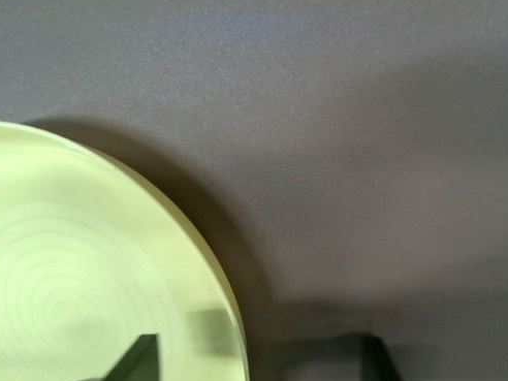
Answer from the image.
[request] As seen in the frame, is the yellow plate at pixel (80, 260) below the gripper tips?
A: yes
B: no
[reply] B
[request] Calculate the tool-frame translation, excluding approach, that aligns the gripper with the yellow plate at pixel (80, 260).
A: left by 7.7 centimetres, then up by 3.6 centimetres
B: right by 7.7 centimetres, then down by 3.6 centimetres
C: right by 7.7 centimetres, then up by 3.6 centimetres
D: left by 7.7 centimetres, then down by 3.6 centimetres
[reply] A
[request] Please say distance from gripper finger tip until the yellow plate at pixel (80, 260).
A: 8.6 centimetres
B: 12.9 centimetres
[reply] A
